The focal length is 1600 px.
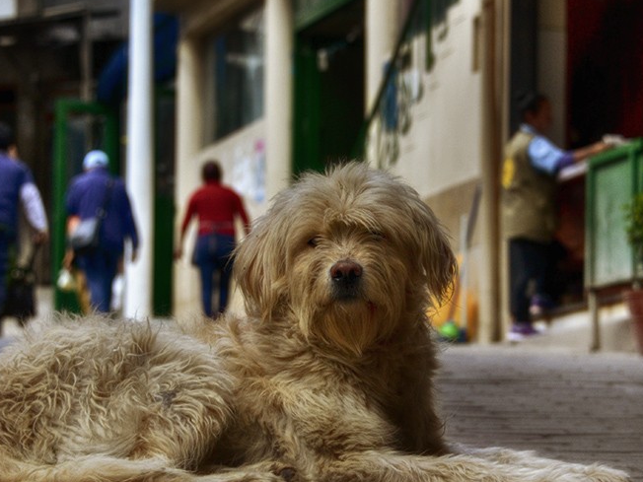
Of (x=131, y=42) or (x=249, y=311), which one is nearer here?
(x=249, y=311)

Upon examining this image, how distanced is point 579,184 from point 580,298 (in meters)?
1.14

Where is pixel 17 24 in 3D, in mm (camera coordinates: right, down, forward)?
(-5900, -4212, 31241)

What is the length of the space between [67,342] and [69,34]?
1076 inches

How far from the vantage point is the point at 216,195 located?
55.9 ft

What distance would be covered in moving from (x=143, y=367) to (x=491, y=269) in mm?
11422

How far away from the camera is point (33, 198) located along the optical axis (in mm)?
16303

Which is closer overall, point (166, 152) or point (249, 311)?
point (249, 311)

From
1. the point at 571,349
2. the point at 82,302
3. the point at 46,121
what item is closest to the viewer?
the point at 571,349

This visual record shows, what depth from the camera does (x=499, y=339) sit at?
16.6 m

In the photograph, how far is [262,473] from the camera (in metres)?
5.16

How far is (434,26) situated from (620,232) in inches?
211

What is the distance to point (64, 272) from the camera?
2284 centimetres

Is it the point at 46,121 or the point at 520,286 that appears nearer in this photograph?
the point at 520,286

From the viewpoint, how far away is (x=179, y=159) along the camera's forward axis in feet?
92.1

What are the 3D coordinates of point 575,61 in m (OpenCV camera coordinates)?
(2.63, -1.86, 16.46)

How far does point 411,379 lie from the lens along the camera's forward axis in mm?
5552

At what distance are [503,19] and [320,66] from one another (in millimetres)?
7285

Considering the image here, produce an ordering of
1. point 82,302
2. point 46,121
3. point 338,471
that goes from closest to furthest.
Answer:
1. point 338,471
2. point 82,302
3. point 46,121

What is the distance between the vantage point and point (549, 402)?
28.5 ft

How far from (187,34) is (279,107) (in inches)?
172

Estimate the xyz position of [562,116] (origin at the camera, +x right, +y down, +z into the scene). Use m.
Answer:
(2.50, -1.29, 16.46)

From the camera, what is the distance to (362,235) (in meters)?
5.37
